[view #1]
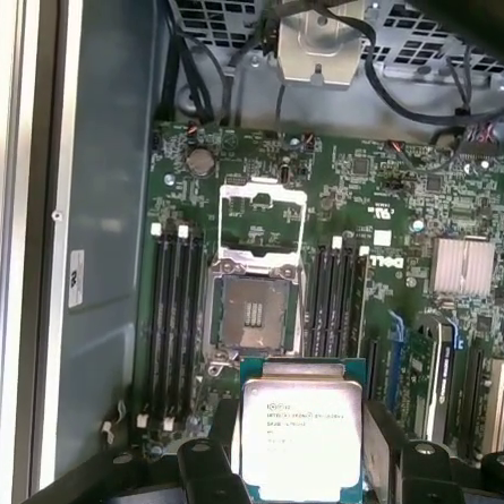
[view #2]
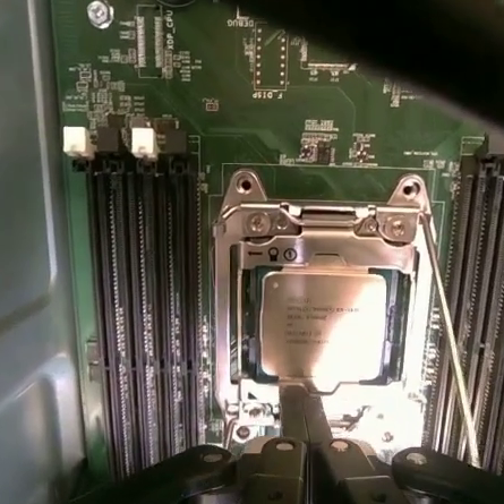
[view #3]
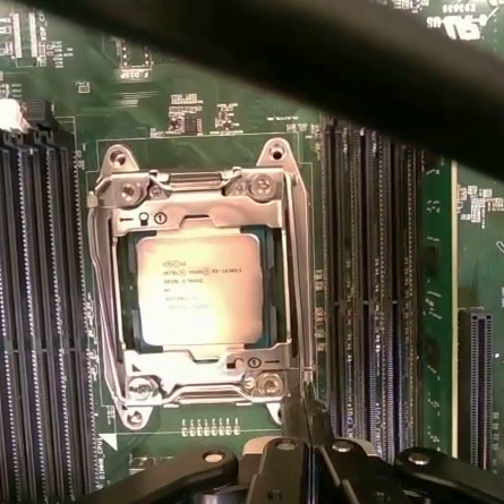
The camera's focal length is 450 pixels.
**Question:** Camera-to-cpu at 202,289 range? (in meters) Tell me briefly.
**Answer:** It's roughly 0.153 metres from the lens.

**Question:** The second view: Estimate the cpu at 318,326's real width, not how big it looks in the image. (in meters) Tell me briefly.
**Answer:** My estimate is 0.044 metres.

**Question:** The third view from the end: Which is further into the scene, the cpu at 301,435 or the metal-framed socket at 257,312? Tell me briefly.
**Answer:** The metal-framed socket.

